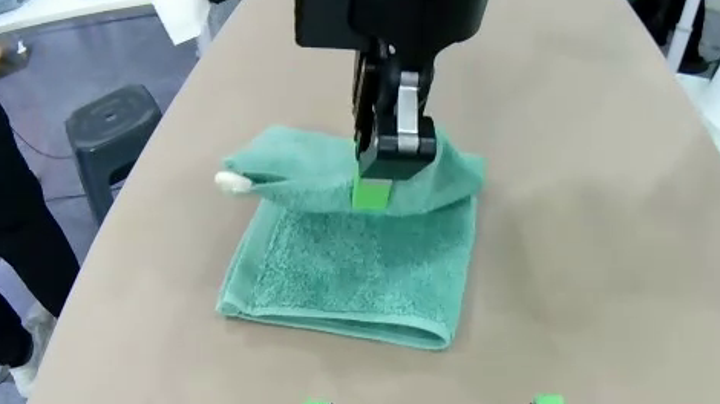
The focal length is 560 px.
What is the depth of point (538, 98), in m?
0.572
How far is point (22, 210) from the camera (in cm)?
85.9
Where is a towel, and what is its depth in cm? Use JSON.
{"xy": [322, 267], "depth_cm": 40.2}
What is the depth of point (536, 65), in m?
0.619
